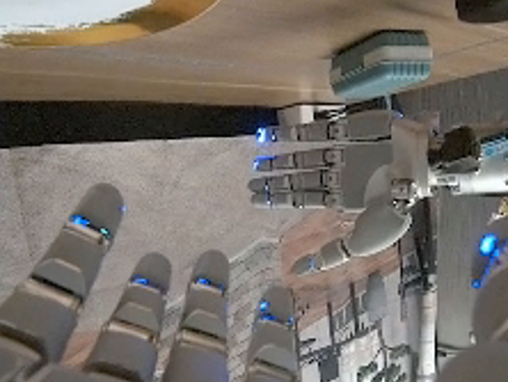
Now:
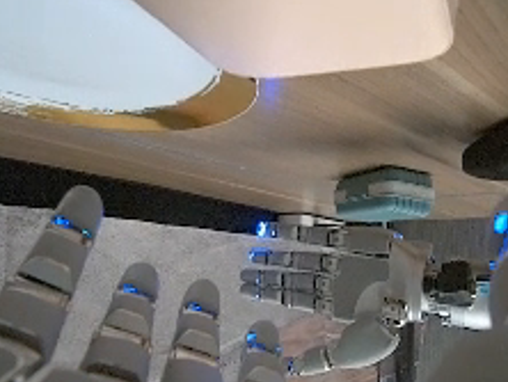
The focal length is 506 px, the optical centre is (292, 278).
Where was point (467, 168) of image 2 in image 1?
[462, 15]
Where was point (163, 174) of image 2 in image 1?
[153, 88]
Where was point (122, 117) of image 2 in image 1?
[99, 29]
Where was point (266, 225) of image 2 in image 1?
[265, 130]
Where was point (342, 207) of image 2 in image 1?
[339, 86]
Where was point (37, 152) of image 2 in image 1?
[24, 87]
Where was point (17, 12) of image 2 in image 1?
out of view
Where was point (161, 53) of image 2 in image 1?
out of view
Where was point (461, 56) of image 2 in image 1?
out of view
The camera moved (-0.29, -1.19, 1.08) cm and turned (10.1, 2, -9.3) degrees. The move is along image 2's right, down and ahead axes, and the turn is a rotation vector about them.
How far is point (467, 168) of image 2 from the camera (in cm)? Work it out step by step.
Match in image 1: (462, 15)
Lens distortion: small, but non-square pixels can throw off triangulation
Depth ~ 45.6 cm
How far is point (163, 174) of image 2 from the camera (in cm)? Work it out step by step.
Match in image 1: (153, 88)
Lens distortion: small, but non-square pixels can throw off triangulation
Depth ~ 71.5 cm
